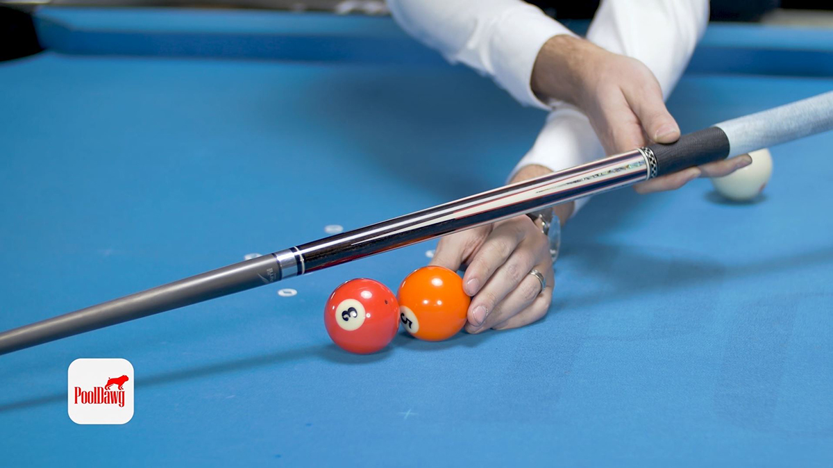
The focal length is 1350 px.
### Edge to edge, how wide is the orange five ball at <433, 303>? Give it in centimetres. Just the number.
5.7

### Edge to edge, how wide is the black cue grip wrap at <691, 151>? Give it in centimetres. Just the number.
2.6

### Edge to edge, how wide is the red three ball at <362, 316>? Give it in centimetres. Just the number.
5.7

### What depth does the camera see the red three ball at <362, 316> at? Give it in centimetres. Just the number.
101.0

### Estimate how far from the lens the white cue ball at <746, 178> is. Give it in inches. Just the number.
50.1

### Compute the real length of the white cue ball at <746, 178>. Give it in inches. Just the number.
2.2

